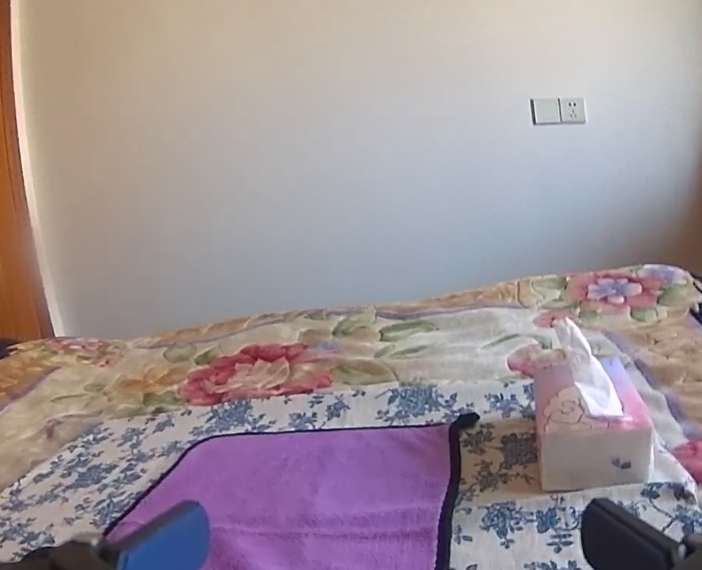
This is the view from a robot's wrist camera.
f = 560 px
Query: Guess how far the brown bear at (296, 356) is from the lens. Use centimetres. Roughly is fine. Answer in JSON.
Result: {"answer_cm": null}
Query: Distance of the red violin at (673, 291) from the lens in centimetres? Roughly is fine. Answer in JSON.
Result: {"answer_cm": null}
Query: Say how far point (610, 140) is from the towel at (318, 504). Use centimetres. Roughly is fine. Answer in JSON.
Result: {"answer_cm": 155}
